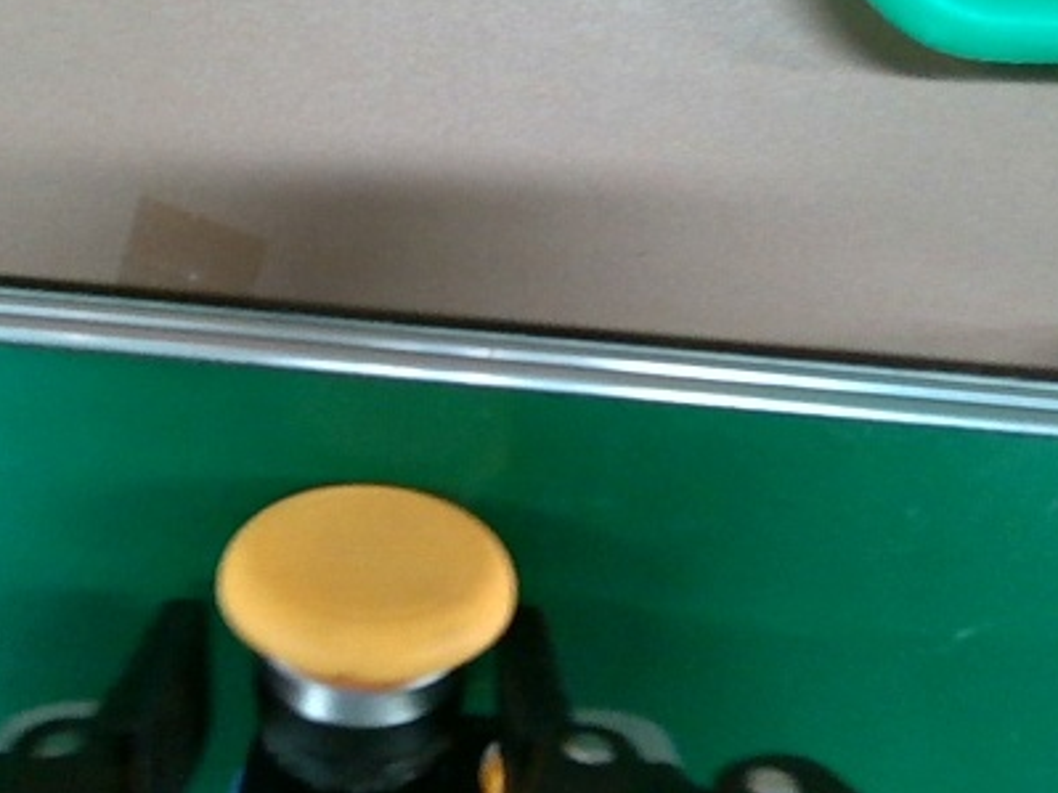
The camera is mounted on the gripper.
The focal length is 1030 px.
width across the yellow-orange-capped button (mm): 39
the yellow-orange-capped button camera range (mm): 131
